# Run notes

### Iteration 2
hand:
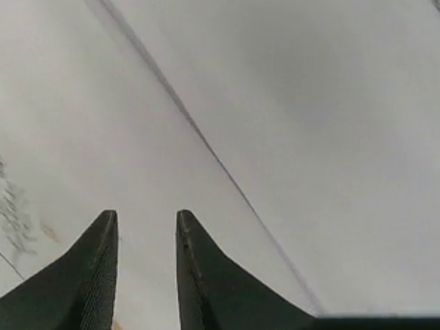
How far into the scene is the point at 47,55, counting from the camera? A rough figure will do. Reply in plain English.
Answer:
That's 27 centimetres.
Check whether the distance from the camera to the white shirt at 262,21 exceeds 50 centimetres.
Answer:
No.
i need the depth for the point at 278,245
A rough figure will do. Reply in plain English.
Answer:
Roughly 29 centimetres.
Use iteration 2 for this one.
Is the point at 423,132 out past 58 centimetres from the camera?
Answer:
No.

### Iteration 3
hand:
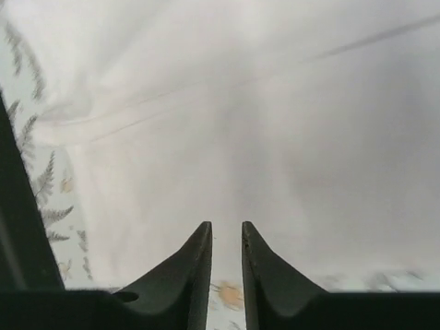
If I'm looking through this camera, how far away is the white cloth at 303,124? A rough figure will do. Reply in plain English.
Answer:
The camera is 19 centimetres from the white cloth at 303,124.
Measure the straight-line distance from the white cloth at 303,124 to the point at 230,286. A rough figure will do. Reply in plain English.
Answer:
That's roughly 12 centimetres.
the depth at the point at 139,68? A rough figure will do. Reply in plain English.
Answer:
That's 23 centimetres.
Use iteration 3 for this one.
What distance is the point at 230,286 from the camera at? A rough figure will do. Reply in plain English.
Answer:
It's 23 centimetres away.
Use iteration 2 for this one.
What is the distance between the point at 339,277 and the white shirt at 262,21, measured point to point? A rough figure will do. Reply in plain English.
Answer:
I'd say 13 centimetres.
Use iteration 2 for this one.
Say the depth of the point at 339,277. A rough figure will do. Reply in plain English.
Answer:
The depth is 29 centimetres.
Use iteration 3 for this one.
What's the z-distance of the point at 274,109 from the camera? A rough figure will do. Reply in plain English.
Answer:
Its depth is about 20 centimetres.
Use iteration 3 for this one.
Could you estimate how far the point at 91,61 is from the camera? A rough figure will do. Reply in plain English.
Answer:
I'd estimate 24 centimetres.
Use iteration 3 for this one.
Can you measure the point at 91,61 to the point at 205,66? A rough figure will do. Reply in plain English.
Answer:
Just about 8 centimetres.
